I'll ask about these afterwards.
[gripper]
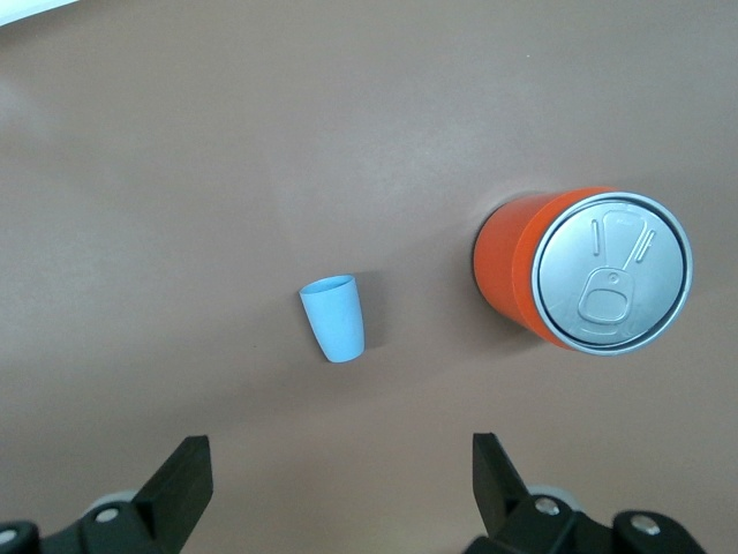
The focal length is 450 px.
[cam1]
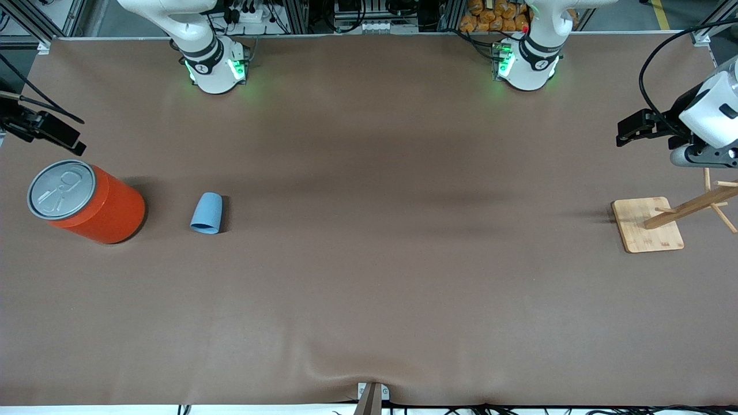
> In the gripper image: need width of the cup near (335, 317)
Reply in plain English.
2.9 inches
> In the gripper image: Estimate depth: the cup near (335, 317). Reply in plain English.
Somewhere near 23.4 inches.
